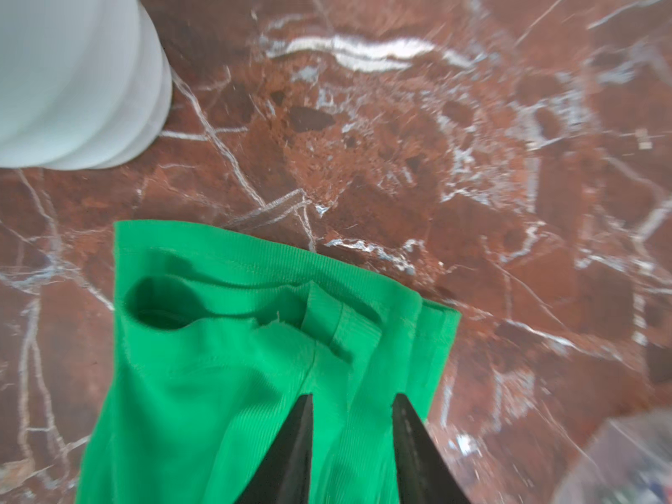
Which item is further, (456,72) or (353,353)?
(456,72)

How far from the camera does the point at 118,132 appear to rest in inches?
5.72

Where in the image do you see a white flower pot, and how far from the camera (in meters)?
[49, 82], 0.103 meters

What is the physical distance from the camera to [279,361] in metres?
0.131

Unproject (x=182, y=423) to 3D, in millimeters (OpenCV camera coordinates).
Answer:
(-77, 81, 148)

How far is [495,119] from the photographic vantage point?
6.52 inches

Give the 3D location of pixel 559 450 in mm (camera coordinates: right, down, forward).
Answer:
(134, 112, 162)

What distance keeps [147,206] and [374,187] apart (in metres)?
0.136

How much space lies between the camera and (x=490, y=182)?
0.165 metres

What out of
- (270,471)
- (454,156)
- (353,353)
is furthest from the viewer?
(454,156)

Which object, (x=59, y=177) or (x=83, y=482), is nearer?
(x=83, y=482)

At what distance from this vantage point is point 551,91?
0.164 metres

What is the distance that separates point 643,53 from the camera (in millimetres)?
162

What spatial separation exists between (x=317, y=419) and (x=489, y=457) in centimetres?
11.4

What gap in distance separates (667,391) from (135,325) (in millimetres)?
299

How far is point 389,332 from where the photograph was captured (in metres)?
0.152

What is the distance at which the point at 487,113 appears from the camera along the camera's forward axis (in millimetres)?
166

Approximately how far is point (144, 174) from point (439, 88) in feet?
0.602
